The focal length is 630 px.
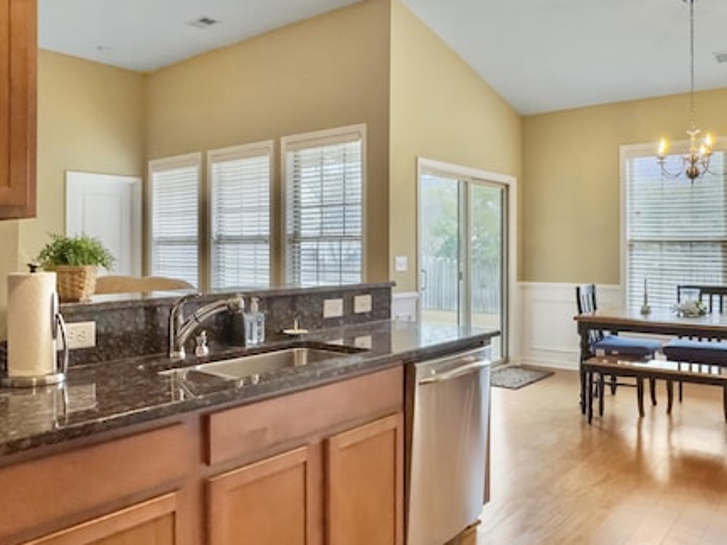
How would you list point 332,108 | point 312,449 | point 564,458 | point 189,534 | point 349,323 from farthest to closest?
point 332,108 → point 564,458 → point 349,323 → point 312,449 → point 189,534

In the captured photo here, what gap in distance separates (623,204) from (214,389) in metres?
5.67

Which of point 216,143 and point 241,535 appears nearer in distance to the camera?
point 241,535

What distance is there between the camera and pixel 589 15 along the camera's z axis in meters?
5.00

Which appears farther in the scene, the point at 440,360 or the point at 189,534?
the point at 440,360

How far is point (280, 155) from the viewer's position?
5.78 m

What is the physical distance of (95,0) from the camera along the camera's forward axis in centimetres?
513

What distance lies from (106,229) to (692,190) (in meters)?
5.94

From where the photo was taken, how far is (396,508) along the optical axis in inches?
92.6

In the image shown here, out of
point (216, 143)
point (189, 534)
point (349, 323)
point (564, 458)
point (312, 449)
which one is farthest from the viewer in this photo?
point (216, 143)

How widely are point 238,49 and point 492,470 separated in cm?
453

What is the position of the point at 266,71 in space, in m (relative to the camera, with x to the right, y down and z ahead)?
(-0.89, -1.85, 5.85)

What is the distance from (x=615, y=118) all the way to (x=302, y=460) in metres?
5.69

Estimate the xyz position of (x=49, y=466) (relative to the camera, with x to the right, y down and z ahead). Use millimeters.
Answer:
(-673, 418, 1359)

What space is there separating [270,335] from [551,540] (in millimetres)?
1552

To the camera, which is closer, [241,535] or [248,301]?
[241,535]

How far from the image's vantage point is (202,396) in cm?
165

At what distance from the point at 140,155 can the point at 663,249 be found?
5.60 metres

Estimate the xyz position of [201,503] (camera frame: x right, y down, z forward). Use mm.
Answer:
(-432, 618, 1679)

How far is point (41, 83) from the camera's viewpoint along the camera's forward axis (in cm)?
609

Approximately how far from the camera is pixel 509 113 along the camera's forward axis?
675 cm

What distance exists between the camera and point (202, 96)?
644cm

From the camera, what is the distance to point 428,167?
5420mm
